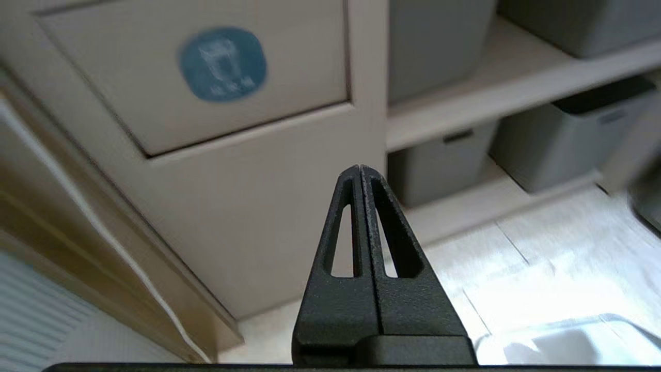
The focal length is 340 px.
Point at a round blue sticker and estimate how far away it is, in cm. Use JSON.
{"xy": [221, 57], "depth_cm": 39.5}
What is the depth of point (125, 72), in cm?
36.7
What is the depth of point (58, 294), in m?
0.421
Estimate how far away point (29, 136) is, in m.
0.313
